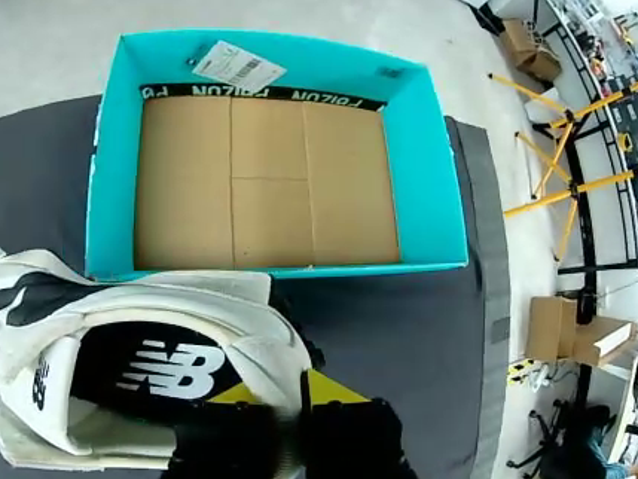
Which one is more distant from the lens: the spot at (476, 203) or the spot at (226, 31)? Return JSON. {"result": "spot at (476, 203)"}
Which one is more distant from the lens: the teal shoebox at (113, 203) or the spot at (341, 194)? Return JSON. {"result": "spot at (341, 194)"}
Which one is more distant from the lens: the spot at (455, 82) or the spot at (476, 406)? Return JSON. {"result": "spot at (455, 82)"}
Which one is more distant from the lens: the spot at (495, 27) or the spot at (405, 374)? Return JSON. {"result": "spot at (495, 27)"}
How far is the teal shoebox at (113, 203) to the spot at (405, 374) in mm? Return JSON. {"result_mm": 489}
